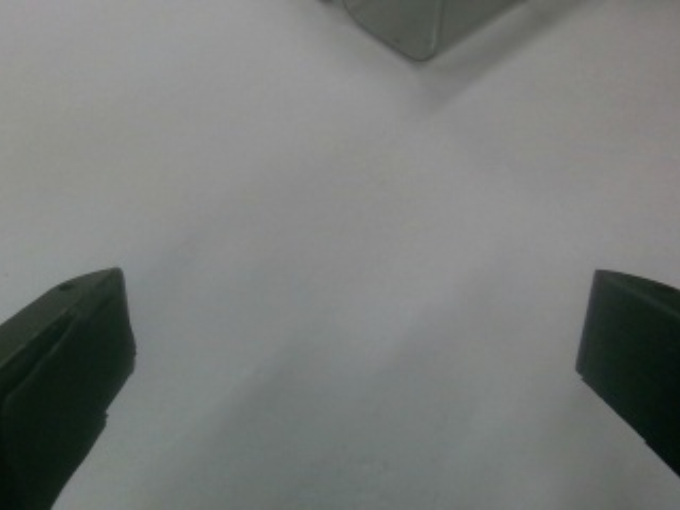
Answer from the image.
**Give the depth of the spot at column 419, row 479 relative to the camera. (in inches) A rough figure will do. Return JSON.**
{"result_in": 5}

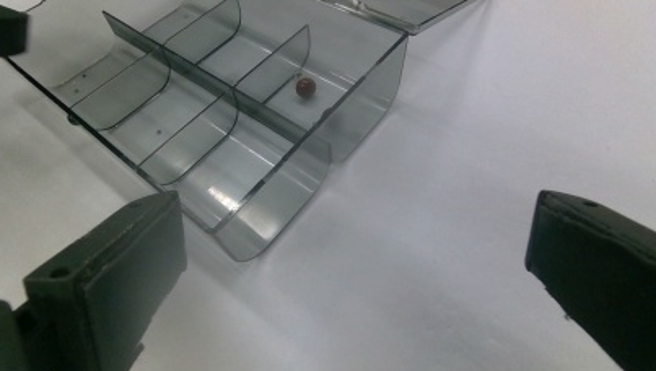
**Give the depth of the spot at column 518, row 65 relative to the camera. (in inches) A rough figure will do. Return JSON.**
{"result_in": 8}

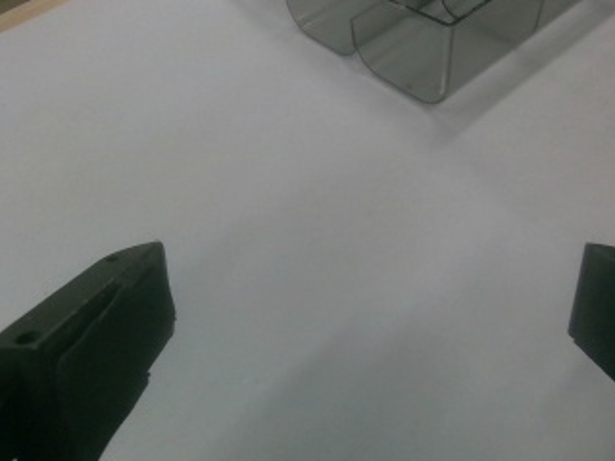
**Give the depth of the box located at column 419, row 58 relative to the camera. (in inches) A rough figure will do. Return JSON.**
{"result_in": 7}

